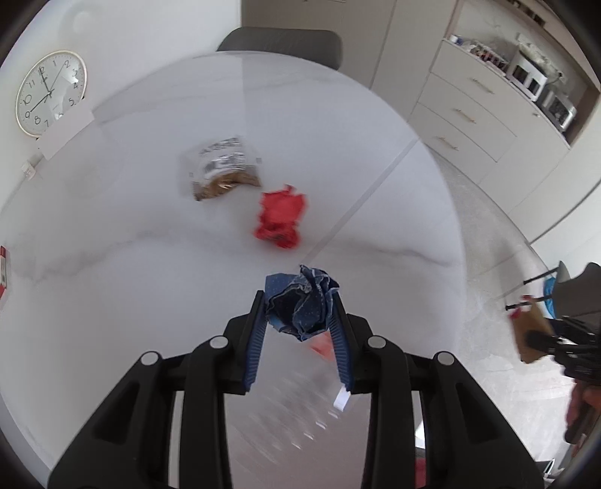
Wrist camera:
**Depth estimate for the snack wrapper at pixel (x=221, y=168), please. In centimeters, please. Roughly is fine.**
roughly 28 cm

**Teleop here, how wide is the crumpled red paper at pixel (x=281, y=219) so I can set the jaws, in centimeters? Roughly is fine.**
roughly 4 cm

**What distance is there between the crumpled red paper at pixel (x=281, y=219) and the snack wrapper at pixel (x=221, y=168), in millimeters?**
roughly 116 mm

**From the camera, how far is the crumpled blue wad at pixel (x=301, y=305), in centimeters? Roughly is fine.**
roughly 11 cm

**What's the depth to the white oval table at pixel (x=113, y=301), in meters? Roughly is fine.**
roughly 0.22 m

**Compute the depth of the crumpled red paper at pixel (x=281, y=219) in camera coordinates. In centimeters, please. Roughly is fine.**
roughly 24 cm

